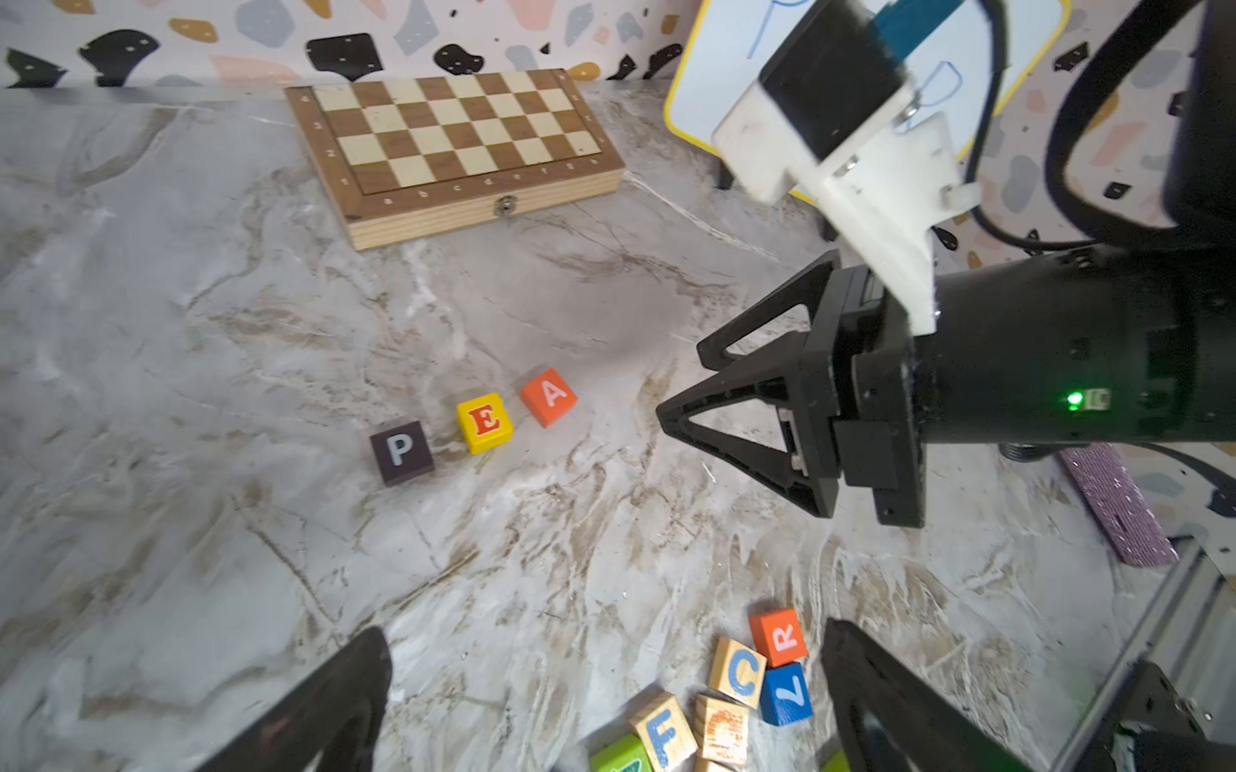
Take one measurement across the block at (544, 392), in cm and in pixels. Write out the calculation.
True size ≈ 3.2 cm
Opposite edges: (534, 379), (563, 416)
Size in the image = √((563 - 534)² + (416 - 379)²) = 47 px
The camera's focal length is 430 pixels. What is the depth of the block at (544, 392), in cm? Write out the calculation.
Distance = focal length · true size / size in the image = 430 · 3.2 / 47 = 29.3 cm
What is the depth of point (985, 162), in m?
0.568
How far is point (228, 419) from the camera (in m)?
0.256
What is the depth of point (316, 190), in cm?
32.8
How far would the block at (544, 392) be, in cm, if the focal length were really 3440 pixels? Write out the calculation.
Distance = focal length · true size / size in the image = 3440 · 3.2 / 47 = 234.2 cm
